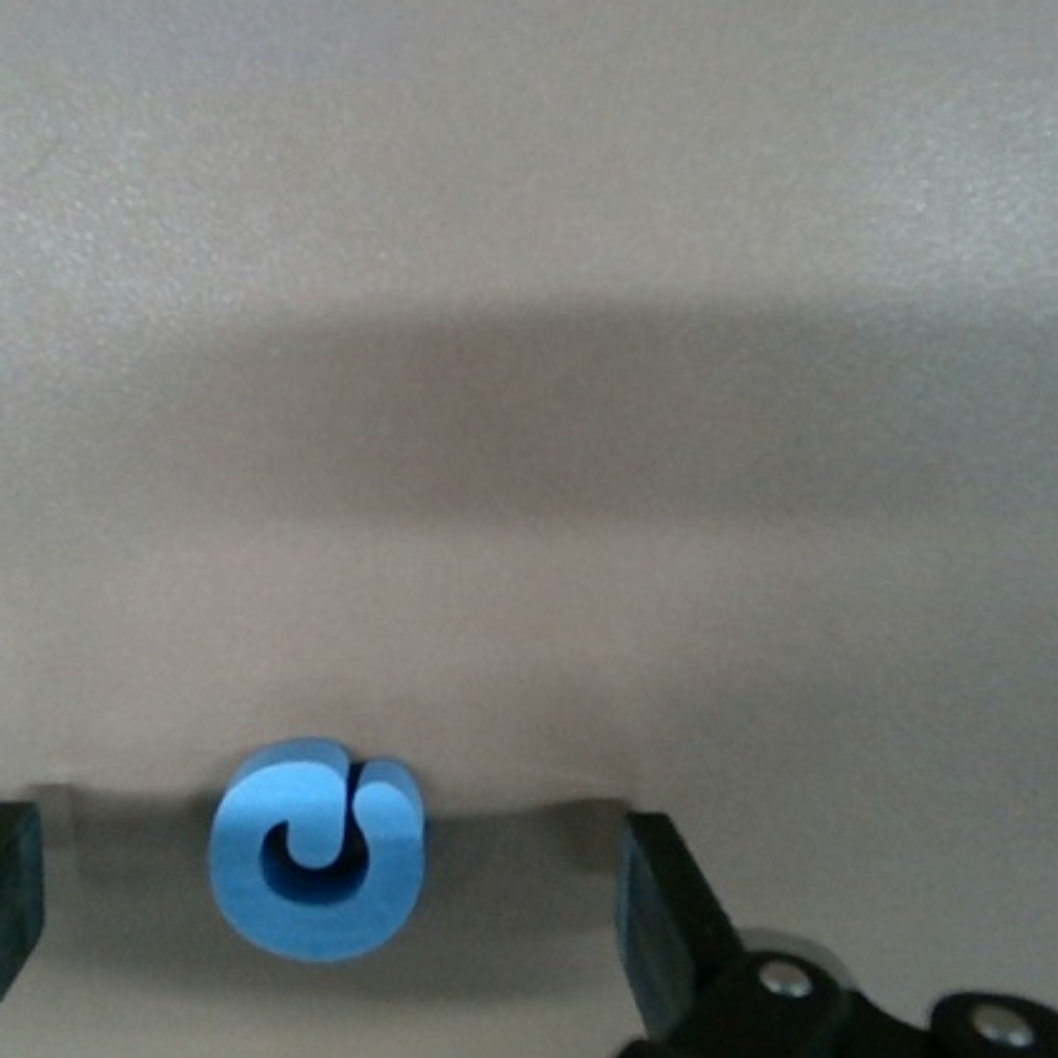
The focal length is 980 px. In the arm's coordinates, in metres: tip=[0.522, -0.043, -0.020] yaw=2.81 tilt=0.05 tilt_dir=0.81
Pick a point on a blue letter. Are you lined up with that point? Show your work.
Blue letter: at (315, 849)
Going straight down, the gripper lands at: (331, 857)
Gap right in the picture: about 0.000 m
Gap up in the picture: about 0.012 m
Picture right, in the arm's axes = (cos(yaw), sin(yaw)) = (cos(2.81), sin(2.81)) = (-0.946, 0.326)
Picture up, in the arm's axes = (-sin(yaw), cos(yaw)) = (-0.326, -0.946)
Move = gap right * picture right + gap up * picture up = 0.000 * (-0.946, 0.326) + 0.012 * (-0.326, -0.946) = (-0.004, -0.011) m
New position = tip + move = (0.522, -0.043) + (-0.004, -0.011) = (0.518, -0.054) m
Distance to move = sqrt((-0.004)^2 + (-0.011)^2) = 0.012 m
Lined up (within 0.02 m)? 0.012 < 0.02, so yes
